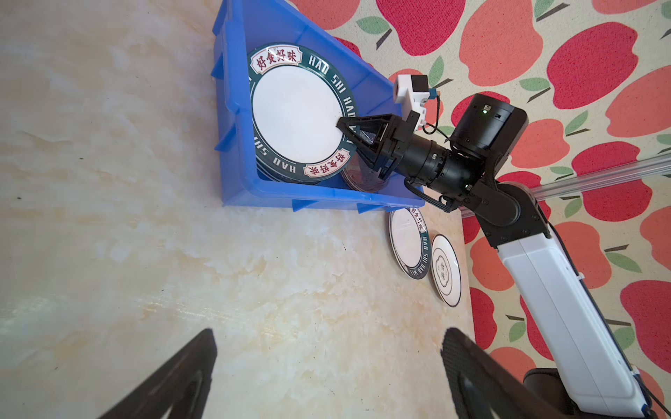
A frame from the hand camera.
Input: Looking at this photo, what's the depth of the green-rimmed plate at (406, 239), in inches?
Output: 21.9
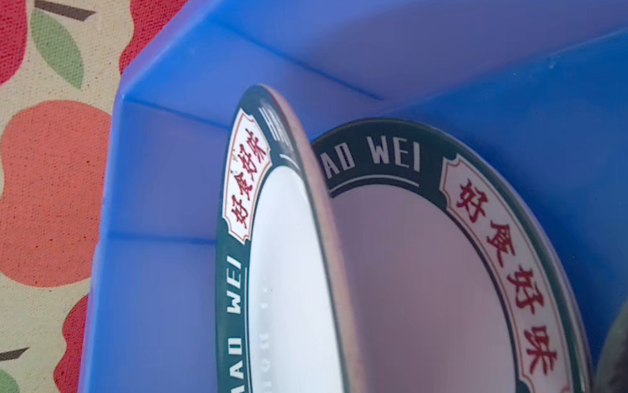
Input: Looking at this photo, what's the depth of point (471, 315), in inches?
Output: 5.3
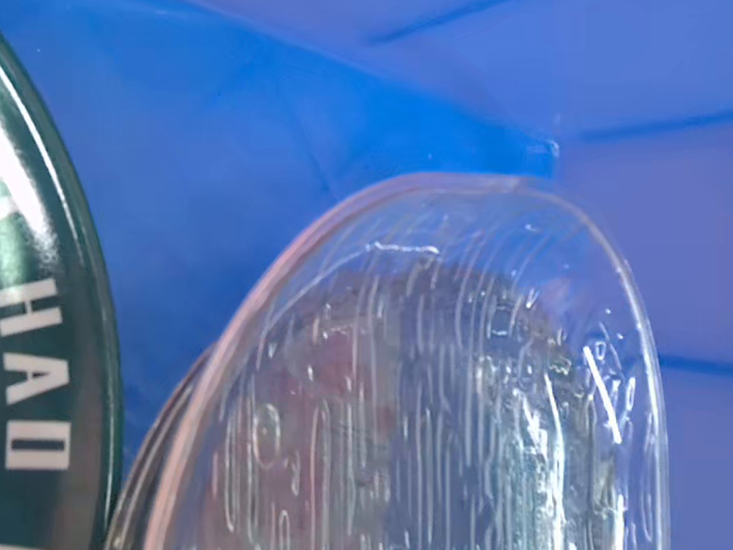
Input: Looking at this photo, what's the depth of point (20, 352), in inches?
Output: 4.2
